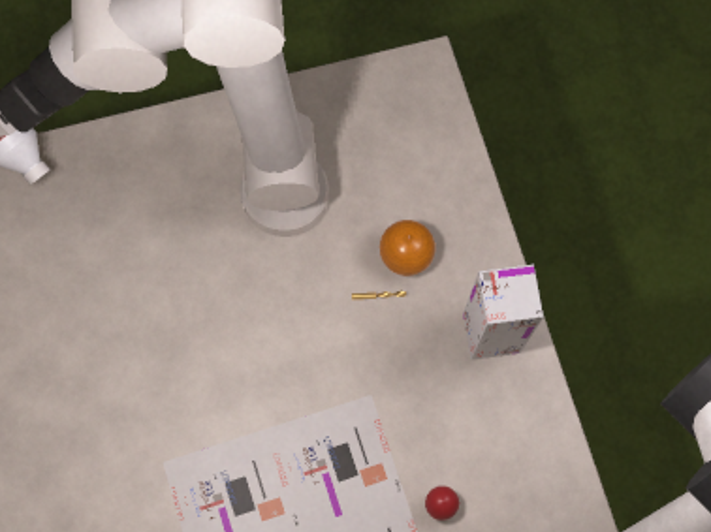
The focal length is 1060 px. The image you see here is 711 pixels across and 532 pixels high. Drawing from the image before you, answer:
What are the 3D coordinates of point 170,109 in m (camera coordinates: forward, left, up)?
(1.617, 0.272, 0.230)

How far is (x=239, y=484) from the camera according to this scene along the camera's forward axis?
4.737 feet

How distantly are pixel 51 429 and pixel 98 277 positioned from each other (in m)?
0.22

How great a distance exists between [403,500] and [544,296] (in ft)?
2.81

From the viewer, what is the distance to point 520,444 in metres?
1.46

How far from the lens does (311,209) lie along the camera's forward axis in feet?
5.02

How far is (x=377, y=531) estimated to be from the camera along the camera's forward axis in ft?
4.67

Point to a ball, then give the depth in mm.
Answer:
[442, 502], 1390 mm

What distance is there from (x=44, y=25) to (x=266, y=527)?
1388 mm

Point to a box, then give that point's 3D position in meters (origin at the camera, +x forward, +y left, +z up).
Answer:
(503, 311), at (1.317, -0.184, -0.056)

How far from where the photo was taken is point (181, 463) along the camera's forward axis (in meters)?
1.45

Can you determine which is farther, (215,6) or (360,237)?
(360,237)

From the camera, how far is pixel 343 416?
57.99 inches

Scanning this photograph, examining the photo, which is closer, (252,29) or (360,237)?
(252,29)

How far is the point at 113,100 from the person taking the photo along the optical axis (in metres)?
2.31

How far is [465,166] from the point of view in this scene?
1591 millimetres

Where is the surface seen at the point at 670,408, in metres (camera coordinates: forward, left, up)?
(1.039, -0.316, -0.143)

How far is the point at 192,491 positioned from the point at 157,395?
14.3 cm
